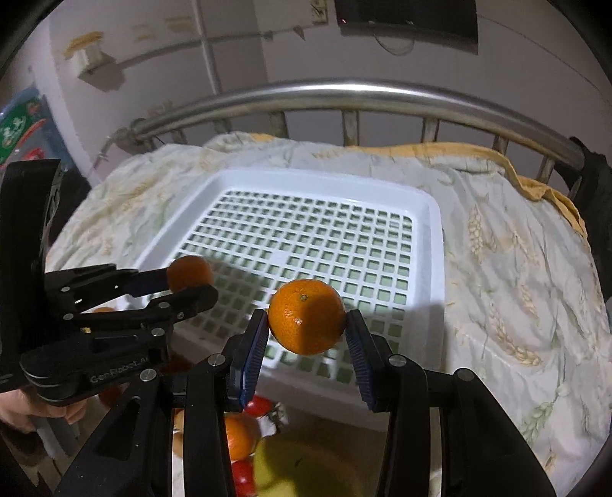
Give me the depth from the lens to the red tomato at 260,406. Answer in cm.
14.7 centimeters
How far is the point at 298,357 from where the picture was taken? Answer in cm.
17.6 centimeters
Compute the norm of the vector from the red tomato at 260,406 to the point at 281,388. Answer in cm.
3.1 centimeters
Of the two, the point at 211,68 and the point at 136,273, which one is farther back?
the point at 211,68
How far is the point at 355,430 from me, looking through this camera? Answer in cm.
13.8 centimeters
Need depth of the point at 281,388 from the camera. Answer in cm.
13.8 centimeters
